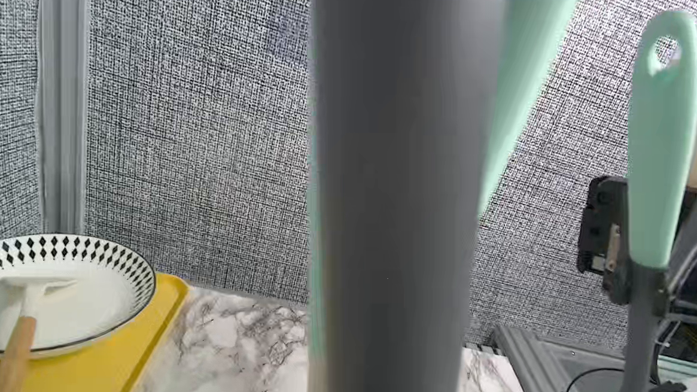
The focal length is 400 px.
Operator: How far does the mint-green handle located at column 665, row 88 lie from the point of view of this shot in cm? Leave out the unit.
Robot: 13.6
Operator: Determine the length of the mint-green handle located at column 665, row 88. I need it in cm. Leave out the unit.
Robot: 9.2
